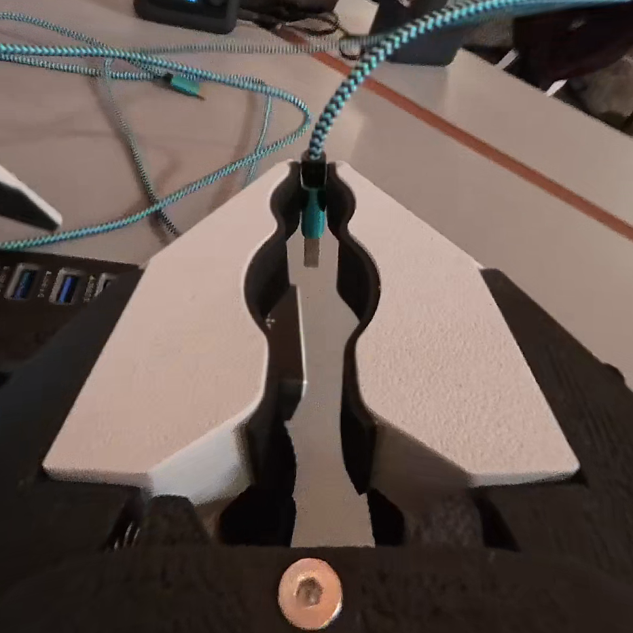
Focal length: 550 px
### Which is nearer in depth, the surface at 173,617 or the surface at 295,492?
The surface at 173,617

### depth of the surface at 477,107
42.5 centimeters

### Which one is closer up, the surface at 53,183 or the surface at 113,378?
The surface at 113,378

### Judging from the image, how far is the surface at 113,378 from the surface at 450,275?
5.6 centimeters

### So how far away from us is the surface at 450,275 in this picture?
9.5 centimeters

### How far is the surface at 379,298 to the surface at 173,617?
5.2 centimeters

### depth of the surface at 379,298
9.0 centimeters

